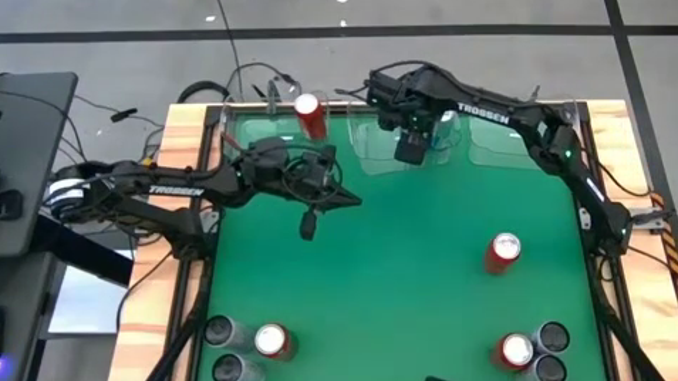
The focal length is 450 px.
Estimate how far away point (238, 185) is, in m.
0.829
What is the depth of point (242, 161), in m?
0.853
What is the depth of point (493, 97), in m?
0.770
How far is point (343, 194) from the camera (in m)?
0.885
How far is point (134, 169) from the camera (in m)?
0.708
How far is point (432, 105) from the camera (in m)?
0.801
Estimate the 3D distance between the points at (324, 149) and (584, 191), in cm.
50.2
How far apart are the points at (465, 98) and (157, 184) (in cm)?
52.5
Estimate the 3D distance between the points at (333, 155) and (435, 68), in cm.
26.0
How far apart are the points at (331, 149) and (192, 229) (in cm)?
31.8
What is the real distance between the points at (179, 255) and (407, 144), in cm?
52.4
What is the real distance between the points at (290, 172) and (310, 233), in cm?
12.5
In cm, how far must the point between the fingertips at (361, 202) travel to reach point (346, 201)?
3.3
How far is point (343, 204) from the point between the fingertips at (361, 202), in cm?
3.7
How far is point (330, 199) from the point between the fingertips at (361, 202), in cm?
6.6
